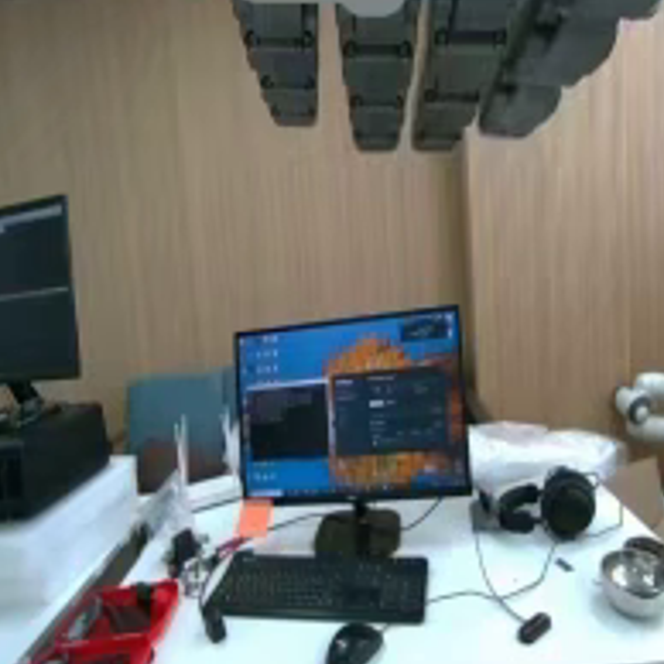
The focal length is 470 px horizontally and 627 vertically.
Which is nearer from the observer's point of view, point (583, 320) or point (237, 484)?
point (237, 484)

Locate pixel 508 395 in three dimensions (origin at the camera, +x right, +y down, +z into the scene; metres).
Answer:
(0.973, 0.264, 2.555)

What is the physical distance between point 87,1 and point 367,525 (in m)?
2.894

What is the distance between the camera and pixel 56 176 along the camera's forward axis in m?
2.851

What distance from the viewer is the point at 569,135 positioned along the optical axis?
8.063 ft

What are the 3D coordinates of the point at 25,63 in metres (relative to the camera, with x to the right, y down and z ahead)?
(-1.827, -1.209, 2.833)

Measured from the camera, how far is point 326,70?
269.0cm

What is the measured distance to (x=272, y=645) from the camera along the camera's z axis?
33.58 inches

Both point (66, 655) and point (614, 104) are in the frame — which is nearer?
point (66, 655)

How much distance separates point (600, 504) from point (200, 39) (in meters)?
2.691

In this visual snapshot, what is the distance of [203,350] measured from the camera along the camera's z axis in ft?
9.354

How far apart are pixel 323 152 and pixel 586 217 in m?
1.488

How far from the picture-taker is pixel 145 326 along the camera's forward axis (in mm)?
2853

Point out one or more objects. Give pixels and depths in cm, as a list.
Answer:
- white desk (491, 641): 78.4 cm
- metal bowl (638, 583): 78.6 cm
- mouse (354, 648): 77.2 cm
- lit monitor (354, 412): 110.5 cm
- keyboard (320, 586): 95.7 cm

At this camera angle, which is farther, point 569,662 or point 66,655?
point 66,655

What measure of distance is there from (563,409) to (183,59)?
8.681ft

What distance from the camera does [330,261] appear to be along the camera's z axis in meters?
2.779

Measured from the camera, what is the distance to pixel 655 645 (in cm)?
72.6
